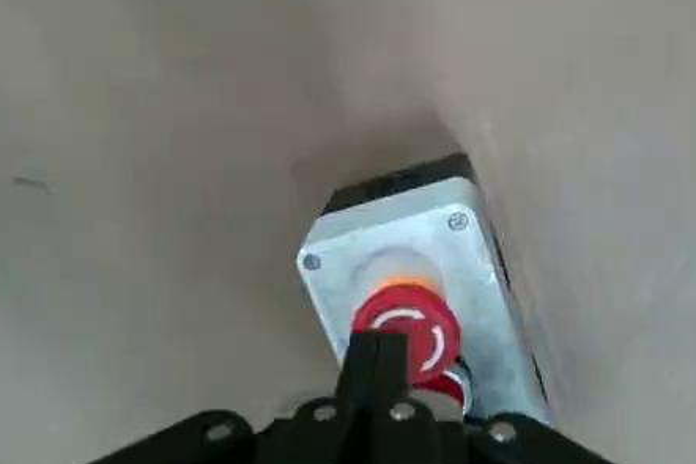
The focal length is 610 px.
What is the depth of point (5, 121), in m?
0.290
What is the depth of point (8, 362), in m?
0.335
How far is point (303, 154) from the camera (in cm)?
28.6
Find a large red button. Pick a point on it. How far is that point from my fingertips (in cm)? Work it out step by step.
Where the fingertips would meet: at (382, 363), depth ≈ 15.6 cm
Large red button: at (403, 307), depth ≈ 21.1 cm
Ahead = object depth - fingertip depth = 21.1 - 15.6 = 5.5 cm
Right of the fingertips ≈ 0.4 cm
Down from the fingertips ≈ -0.2 cm
Straight-line distance = sqrt(ahead^2 + right^2 + down^2) = sqrt(5.5^2 + 0.4^2 + (-0.2)^2) = 5.5 cm
